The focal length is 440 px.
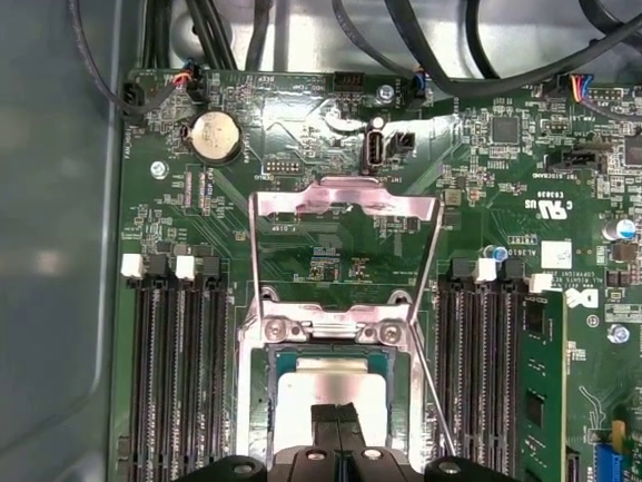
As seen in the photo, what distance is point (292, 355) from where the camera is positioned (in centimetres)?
17.7

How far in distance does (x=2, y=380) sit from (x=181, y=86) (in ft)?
0.418

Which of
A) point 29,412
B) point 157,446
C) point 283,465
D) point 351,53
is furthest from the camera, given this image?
point 351,53

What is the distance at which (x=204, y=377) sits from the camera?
0.588 ft

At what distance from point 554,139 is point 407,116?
0.211 ft

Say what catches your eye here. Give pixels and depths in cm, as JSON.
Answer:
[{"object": "cpu", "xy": [329, 372], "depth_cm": 17.5}]

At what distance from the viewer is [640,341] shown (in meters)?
0.188

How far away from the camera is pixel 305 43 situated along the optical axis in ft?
0.664

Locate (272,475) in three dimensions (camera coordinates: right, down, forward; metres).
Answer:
(-0.012, 0.056, 0.104)

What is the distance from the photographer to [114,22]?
0.176m

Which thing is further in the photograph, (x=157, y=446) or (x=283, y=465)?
(x=157, y=446)

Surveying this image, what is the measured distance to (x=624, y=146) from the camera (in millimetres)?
192

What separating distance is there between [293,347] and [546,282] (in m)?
0.101

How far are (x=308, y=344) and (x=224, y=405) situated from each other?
0.141 ft

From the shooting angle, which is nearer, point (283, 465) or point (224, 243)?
point (283, 465)

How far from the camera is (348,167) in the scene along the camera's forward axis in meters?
0.187

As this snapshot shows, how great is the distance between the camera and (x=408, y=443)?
181 millimetres

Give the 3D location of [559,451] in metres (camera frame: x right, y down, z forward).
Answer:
(0.082, 0.073, 0.153)
